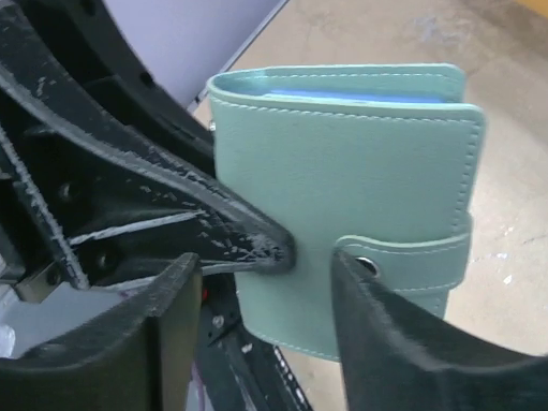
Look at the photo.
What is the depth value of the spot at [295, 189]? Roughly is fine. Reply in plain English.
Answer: I'd say 145 mm.
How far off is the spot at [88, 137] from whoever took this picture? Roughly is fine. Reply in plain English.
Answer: I'd estimate 144 mm.
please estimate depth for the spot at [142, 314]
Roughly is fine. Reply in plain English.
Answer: 92 mm from the camera.
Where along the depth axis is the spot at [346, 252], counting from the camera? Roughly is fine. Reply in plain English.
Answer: 142 mm or so.
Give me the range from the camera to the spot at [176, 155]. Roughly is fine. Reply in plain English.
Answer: The spot at [176, 155] sits about 161 mm away.
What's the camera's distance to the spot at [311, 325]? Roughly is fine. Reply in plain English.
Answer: 165 mm from the camera.
